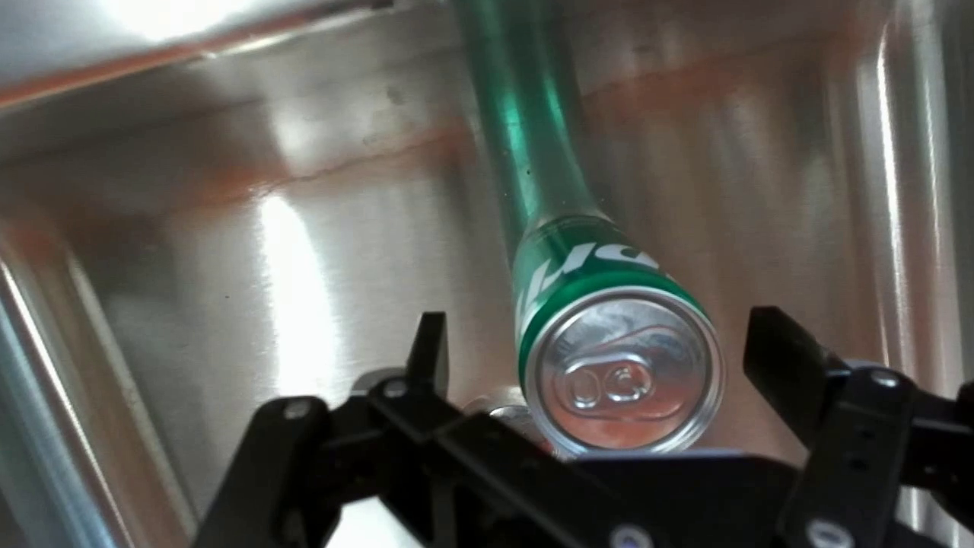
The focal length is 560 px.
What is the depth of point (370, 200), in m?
0.23
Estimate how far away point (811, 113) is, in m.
0.22
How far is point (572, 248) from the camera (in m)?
0.18
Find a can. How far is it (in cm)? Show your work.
Position in the image: (620, 364)
Opposite edges: (517, 342), (711, 325)
Apparent size = √((711 − 517)² + (342 − 325)²) = 195 px
Real size ≈ 5.2 cm
Depth = focal length × real size / apparent size = 560 × 5.2 / 195 = 14.9 cm
